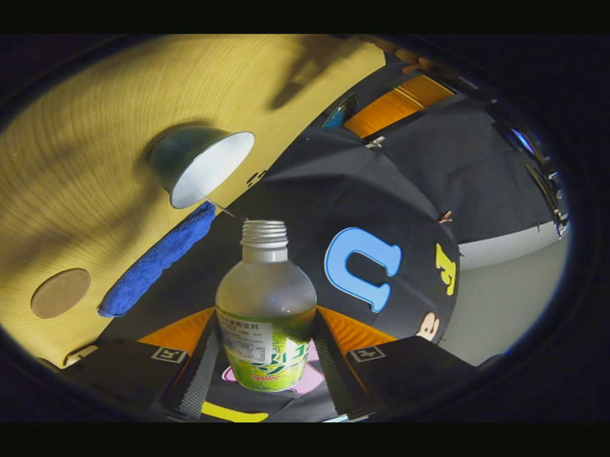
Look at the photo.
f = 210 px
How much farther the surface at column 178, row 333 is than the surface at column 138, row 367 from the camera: 4 cm.
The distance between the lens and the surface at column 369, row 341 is 9 cm.
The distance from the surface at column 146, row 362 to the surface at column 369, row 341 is 11 cm.
